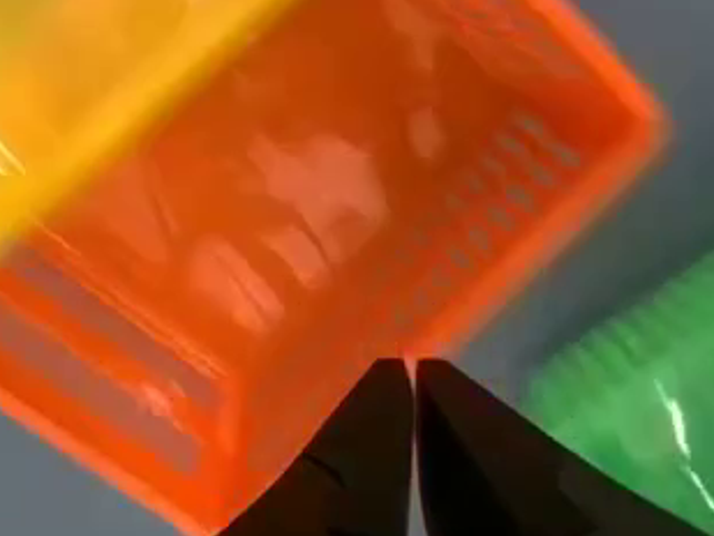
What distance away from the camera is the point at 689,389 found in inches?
8.92

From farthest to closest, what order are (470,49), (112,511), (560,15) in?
(112,511), (470,49), (560,15)

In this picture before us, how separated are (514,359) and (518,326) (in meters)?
0.011

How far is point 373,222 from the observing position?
21.4cm

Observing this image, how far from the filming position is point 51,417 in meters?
0.181

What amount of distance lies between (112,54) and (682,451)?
20.2 cm

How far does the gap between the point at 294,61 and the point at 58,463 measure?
0.486ft

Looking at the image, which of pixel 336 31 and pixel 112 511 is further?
pixel 112 511

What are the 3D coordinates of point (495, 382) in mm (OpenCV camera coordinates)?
(43, 35, 232)

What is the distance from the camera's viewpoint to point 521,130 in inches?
7.83

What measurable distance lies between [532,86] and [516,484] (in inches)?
5.29

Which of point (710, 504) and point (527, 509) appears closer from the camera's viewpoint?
point (527, 509)

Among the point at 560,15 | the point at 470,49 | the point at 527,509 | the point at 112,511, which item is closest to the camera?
the point at 527,509

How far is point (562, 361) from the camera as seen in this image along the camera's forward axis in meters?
0.228

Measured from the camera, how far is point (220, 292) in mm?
222

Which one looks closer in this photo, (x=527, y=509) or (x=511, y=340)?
(x=527, y=509)

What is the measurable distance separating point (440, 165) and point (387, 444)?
0.140 m

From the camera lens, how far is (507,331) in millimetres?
227

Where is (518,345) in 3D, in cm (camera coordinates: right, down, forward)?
(4.9, 2.3, 22.9)

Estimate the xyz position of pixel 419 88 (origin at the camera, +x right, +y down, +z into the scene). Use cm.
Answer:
(1.7, -4.8, 20.2)

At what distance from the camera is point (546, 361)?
9.06 inches

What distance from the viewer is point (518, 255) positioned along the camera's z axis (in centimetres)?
16.1
